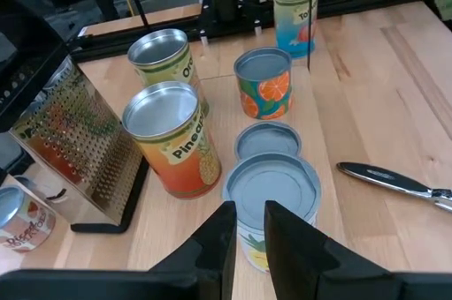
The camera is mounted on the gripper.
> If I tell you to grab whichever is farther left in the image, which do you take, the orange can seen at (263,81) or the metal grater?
the metal grater
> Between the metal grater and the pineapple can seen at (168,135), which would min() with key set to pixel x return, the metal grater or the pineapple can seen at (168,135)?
the metal grater
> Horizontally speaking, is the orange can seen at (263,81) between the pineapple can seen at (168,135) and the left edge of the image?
no
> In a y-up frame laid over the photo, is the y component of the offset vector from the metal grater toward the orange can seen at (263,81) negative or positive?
positive
